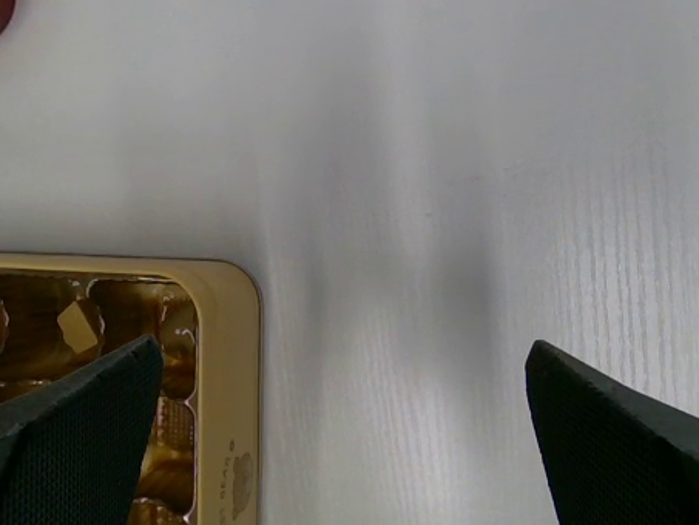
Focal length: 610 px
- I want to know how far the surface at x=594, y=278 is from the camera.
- Its depth is about 23.1 cm.
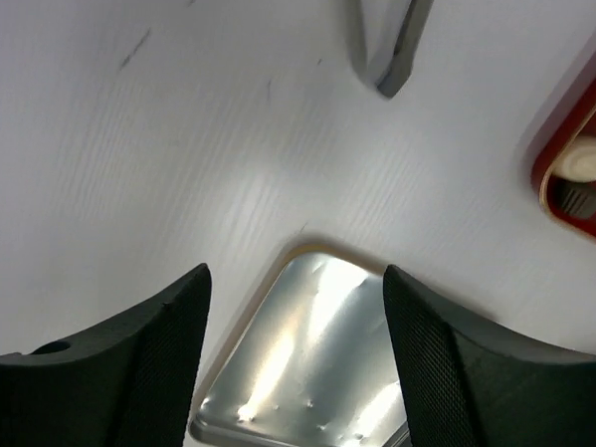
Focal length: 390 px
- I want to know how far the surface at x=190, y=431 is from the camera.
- Its depth is about 29.6 cm.
